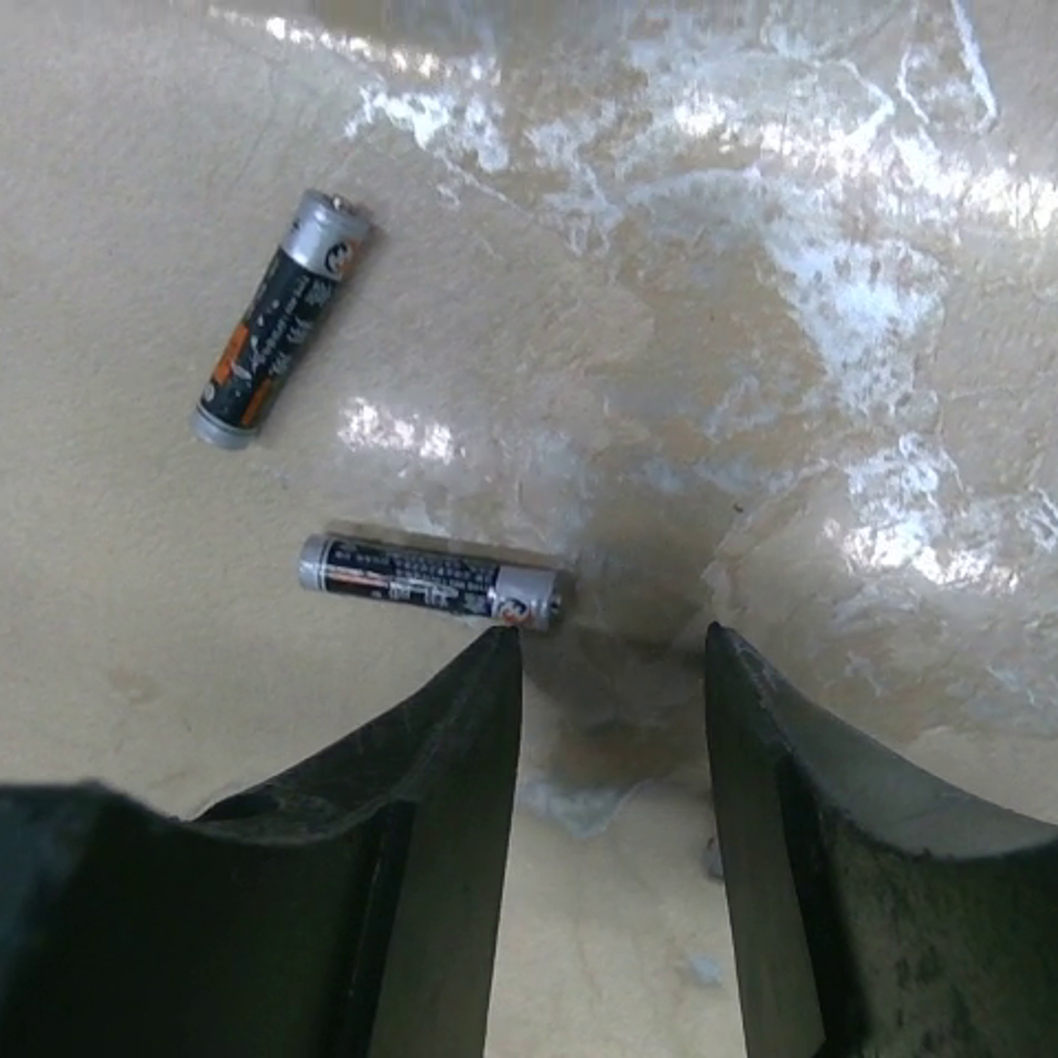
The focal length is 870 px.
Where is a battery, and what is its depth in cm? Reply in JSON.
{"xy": [320, 247], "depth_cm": 12.5}
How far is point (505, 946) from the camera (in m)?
0.178
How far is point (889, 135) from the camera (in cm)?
12.4
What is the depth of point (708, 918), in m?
0.172
